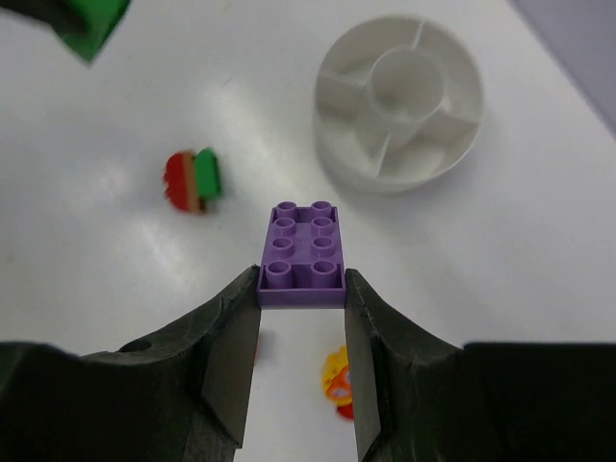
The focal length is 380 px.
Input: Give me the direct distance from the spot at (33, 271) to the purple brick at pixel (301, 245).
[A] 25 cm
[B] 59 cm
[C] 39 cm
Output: C
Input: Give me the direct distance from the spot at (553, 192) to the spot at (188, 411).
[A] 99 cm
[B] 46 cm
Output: B
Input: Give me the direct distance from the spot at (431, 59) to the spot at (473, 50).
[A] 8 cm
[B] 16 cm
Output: B
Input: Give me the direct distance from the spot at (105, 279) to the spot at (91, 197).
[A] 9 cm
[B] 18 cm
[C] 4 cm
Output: A
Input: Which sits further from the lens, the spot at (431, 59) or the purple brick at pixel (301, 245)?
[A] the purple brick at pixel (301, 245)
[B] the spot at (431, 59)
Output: B
